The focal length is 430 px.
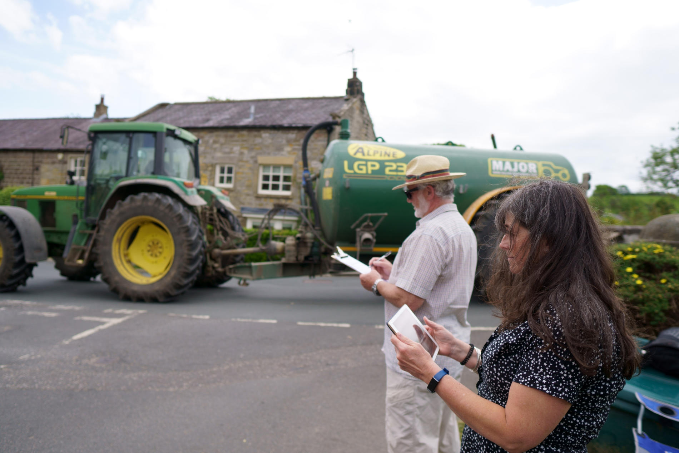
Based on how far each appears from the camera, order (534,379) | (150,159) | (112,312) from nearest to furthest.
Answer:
(534,379) < (112,312) < (150,159)

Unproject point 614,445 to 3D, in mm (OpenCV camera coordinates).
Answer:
(1268, 1010, 1963)

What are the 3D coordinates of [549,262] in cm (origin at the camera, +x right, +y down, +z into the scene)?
(54, 9, 110)

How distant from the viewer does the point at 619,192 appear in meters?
10.8

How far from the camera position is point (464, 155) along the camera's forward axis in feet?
20.9

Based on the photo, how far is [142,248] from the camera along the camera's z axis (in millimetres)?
6684

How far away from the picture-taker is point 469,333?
2.16 meters

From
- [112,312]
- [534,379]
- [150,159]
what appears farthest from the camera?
[150,159]

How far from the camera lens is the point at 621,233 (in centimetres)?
919

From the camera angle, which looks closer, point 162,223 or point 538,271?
point 538,271

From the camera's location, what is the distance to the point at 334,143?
6359 millimetres

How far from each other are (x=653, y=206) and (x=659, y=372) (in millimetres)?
8329

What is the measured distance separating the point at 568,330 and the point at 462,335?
1.18 m

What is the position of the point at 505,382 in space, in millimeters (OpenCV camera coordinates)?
(440, 413, 1132)

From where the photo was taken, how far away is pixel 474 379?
12.2 ft

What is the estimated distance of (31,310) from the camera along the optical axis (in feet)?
18.0

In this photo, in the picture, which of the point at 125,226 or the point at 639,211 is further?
the point at 639,211

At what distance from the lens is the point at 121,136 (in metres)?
6.82

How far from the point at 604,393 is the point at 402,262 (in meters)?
1.11

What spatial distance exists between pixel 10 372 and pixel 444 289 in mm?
3635

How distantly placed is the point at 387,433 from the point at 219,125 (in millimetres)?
16967

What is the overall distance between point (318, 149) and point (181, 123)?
660cm

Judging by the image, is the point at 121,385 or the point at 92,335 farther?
the point at 92,335
